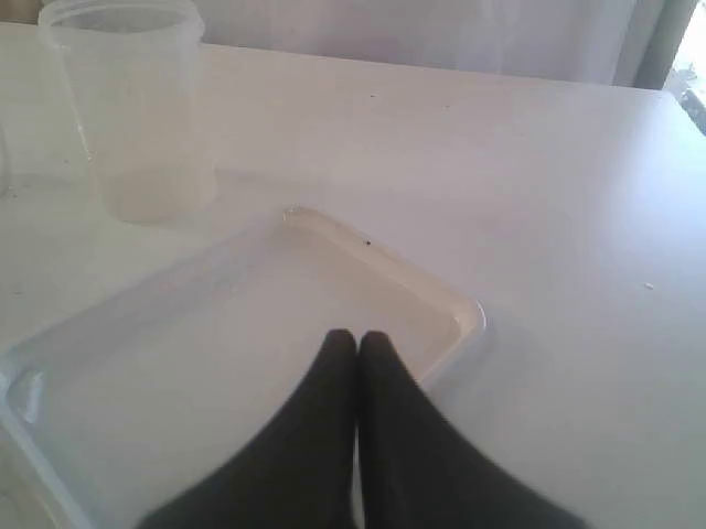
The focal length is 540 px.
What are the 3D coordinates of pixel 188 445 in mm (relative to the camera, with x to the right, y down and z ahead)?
(-74, 92, 247)

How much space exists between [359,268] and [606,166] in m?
0.28

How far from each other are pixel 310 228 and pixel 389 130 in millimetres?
191

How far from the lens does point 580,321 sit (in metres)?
0.33

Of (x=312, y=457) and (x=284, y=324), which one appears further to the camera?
(x=284, y=324)

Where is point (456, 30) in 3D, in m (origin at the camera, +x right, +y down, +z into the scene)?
(0.135, -0.274, 0.707)

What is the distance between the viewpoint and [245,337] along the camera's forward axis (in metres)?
0.30

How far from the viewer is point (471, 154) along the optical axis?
1.639 ft

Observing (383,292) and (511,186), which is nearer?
(383,292)

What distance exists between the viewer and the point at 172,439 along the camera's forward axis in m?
0.25

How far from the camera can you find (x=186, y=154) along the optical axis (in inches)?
14.30

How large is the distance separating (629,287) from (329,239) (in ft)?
0.65

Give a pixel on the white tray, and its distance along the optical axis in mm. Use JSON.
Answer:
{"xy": [222, 352], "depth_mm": 291}

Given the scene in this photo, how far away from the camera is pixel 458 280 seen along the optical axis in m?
0.35

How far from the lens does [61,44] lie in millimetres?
290

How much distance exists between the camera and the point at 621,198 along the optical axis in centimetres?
44.8

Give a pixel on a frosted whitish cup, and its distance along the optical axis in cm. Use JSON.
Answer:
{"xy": [131, 111], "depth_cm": 32.4}

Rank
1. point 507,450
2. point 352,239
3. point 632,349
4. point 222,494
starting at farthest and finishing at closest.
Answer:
1. point 352,239
2. point 632,349
3. point 507,450
4. point 222,494

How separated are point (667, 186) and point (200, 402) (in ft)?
1.38
